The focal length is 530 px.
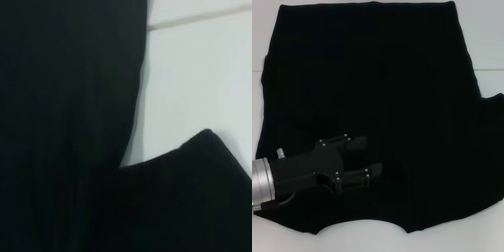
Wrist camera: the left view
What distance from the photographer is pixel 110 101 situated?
1.072 ft

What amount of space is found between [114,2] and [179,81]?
0.300 ft

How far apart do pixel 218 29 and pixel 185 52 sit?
0.024 m

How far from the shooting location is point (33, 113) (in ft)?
1.122

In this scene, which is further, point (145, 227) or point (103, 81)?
point (103, 81)

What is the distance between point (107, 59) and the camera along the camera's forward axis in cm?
34.5

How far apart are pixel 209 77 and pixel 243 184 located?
69 millimetres

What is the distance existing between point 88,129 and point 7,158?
0.055 meters

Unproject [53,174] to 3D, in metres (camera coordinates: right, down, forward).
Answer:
(-0.043, 0.029, 0.312)

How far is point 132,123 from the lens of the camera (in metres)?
0.313

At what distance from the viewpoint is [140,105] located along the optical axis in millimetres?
316

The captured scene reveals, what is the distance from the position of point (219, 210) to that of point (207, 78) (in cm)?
8.0

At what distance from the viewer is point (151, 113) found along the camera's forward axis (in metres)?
0.309

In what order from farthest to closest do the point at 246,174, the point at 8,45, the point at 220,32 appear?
the point at 8,45
the point at 220,32
the point at 246,174

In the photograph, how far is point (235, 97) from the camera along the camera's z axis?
0.292 meters

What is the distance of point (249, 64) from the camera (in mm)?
301

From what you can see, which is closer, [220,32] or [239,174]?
[239,174]

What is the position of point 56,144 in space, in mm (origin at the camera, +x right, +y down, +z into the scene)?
(-42, 11, 321)

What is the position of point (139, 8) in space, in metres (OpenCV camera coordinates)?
(0.009, -0.079, 0.359)

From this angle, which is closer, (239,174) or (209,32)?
(239,174)

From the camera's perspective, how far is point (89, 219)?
28.9cm

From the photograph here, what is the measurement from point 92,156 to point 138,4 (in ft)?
0.382

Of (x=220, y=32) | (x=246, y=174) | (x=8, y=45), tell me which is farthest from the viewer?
(x=8, y=45)
